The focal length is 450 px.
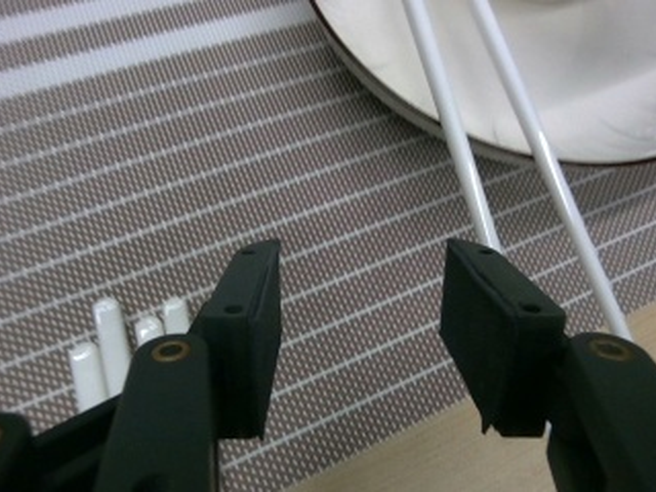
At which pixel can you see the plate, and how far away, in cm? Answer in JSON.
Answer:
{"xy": [613, 93], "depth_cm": 17.5}

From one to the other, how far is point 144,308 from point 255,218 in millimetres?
45

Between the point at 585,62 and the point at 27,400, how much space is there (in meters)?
0.229

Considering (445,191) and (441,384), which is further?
(445,191)

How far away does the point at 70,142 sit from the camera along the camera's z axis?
0.491ft

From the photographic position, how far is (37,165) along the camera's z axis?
14.6cm

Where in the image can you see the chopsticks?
[468,175]

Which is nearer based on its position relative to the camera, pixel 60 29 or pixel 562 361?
pixel 562 361

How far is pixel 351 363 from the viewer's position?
140 millimetres

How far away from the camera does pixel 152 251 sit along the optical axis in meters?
0.142

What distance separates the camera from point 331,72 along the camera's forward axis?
0.171 metres

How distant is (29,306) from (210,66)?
102 mm

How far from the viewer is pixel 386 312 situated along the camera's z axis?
147 millimetres

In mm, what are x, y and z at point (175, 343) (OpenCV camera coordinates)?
(-24, 15, 70)

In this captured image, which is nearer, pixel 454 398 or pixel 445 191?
pixel 454 398

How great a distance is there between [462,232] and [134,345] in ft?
0.376

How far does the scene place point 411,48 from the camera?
0.563ft

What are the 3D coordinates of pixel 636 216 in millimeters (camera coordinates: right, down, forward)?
(119, -12, 171)

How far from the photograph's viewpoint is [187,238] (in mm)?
145
